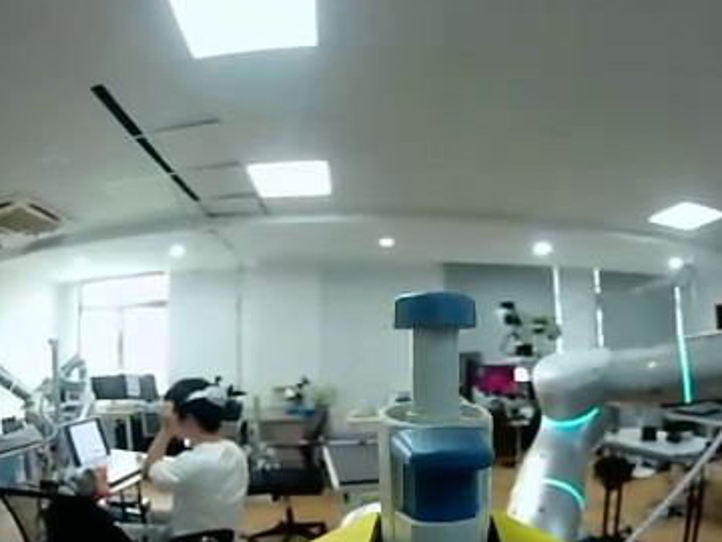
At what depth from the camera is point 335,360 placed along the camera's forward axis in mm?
5188

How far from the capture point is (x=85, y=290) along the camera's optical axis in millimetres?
5316

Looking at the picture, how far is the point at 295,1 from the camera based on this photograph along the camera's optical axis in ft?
4.65

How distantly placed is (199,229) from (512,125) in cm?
288.4

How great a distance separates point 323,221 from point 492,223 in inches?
63.78

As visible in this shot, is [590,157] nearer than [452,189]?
Yes

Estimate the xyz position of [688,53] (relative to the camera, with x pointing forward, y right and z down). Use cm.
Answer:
(139.3, 144.7, -115.9)

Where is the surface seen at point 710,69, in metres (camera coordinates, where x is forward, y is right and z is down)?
(1.428, 1.636, -1.151)

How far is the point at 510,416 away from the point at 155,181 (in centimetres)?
440.0

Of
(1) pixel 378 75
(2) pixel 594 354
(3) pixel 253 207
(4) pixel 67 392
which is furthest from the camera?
(3) pixel 253 207

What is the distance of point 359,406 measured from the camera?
5033 mm

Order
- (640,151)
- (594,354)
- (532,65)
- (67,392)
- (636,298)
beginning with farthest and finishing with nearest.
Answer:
(636,298) → (67,392) → (640,151) → (532,65) → (594,354)

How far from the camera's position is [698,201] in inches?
119.71

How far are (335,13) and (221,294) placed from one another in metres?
4.31

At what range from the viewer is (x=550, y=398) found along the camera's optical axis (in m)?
0.57

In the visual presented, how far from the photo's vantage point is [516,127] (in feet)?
8.03

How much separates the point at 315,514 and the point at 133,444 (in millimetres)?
2848

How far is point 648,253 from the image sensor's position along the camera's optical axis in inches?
181.54

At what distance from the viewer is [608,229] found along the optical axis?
4115 mm

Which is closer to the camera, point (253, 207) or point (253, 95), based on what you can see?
point (253, 95)

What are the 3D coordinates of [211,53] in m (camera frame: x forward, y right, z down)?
(1.674, -0.700, -1.006)

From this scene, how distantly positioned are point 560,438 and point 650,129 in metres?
2.52
